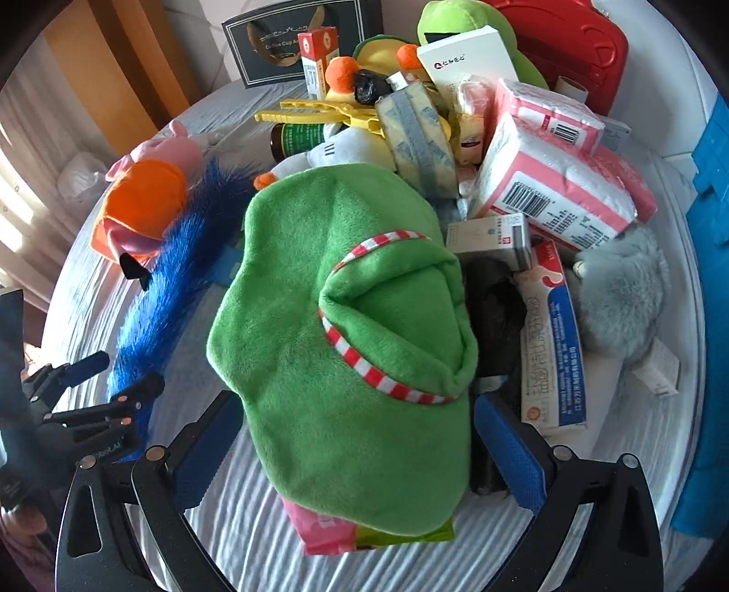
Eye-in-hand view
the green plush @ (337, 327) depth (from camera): 12 cm
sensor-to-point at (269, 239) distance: 15 cm
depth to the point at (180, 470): 6 cm
